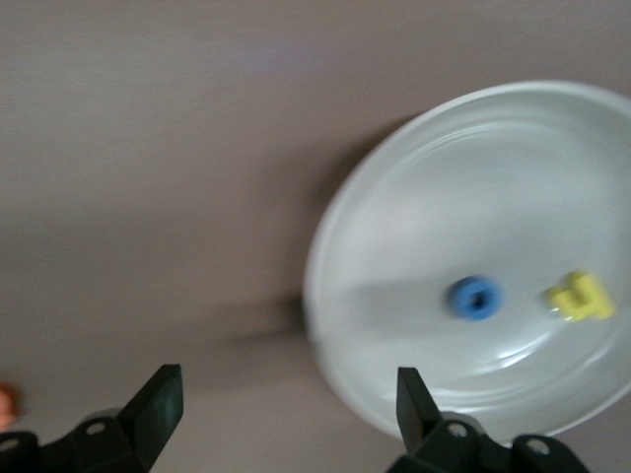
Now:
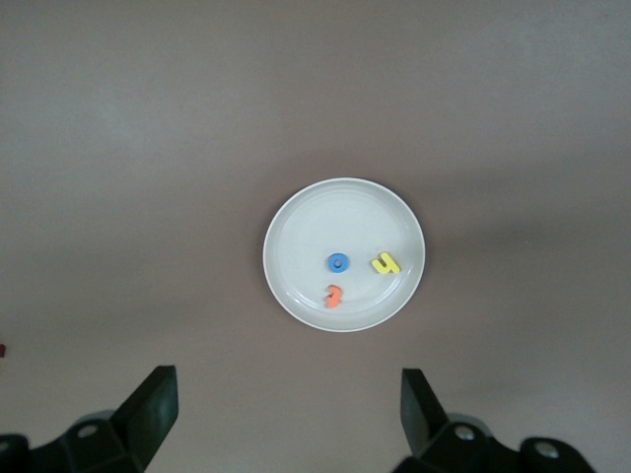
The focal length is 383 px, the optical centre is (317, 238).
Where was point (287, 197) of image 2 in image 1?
[365, 145]
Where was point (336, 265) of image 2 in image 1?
[472, 303]
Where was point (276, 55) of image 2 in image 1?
out of view
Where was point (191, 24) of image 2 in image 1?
out of view
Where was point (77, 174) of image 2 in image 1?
out of view
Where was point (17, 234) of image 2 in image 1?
out of view
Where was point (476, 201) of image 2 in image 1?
out of view
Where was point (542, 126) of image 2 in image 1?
out of view
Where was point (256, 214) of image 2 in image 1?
[290, 187]
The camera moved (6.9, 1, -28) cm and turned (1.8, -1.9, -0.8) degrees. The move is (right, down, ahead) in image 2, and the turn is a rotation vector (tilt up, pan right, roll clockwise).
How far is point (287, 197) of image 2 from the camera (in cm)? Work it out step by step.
In image 1: (365, 145)
Lens distortion: small
Corrected for the turn = (365, 145) rotated by (-1.8, 1.9, 0.8) degrees = (379, 158)
Disparity in x = 379 - 287 = 92 px
Pixels from centre = 379 - 317 = 62 px
Depth = (focal length × move right - pixels from centre × move ahead) / disparity = (383 × 6.9 - 62 × (-28)) / 92 = (2642.7 - (-1736)) / 92 = 4378.7 / 92 = 47.6 cm
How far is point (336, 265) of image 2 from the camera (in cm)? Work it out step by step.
In image 1: (472, 303)
Lens distortion: small
Corrected for the turn = (472, 303) rotated by (-1.8, 1.9, 0.8) degrees = (487, 319)
Disparity in x = 487 - 336 = 151 px
Pixels from centre = 487 - 317 = 170 px
Depth = (focal length × move right - pixels from centre × move ahead) / disparity = (383 × 6.9 - 170 × (-28)) / 151 = (2642.7 - (-4760)) / 151 = 7402.7 / 151 = 49.0 cm
